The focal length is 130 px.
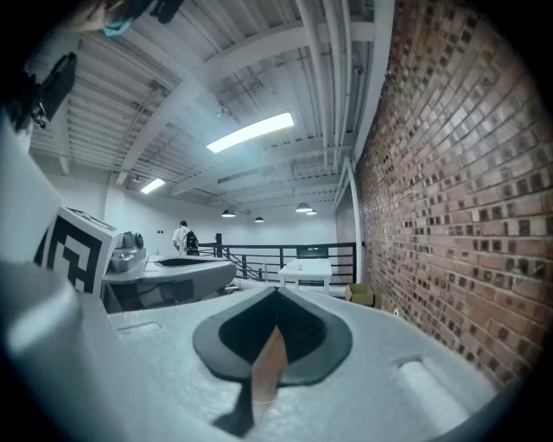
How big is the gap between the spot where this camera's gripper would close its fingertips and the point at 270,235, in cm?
731.1

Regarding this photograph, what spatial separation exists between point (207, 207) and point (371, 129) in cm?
618.2

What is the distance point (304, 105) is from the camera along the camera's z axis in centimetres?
157.6

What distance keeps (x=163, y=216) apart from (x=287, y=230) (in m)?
5.733

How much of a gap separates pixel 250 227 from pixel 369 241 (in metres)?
6.673

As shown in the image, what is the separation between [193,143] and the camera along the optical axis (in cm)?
213.9

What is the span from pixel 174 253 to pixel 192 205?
2.030 meters

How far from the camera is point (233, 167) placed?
2.923m

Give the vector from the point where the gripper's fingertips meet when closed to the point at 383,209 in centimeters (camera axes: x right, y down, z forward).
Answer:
(126.1, -20.1, 119.4)

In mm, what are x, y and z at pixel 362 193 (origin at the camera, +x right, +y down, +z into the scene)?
(1499, -495, 2045)

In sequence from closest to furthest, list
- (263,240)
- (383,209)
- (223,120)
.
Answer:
(383,209) → (223,120) → (263,240)

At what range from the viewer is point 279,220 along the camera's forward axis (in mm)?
7260

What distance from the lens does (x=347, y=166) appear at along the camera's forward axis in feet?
7.030

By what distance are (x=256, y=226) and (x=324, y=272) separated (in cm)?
654.2

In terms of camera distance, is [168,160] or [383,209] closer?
[383,209]

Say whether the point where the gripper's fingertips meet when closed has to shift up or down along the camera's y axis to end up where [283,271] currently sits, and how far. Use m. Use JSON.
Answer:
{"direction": "down", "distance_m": 0.558}

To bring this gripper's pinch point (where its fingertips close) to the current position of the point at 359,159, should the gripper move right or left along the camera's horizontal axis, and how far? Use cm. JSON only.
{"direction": "right", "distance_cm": 140.7}

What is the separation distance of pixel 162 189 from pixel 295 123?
472.7 cm

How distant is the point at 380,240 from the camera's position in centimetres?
141.8

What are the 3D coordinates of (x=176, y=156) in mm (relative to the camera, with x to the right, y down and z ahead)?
(-2343, -1517, 2408)

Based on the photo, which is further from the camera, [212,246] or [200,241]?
[200,241]

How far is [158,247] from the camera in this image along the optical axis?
3.532 metres

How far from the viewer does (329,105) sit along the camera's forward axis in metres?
1.515

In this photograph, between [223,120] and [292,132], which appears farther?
[292,132]

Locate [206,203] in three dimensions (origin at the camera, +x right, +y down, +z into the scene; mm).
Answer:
(-3235, -838, 5463)

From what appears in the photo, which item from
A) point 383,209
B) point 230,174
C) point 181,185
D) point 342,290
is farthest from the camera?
point 181,185

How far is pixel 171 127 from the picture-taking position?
157.0cm
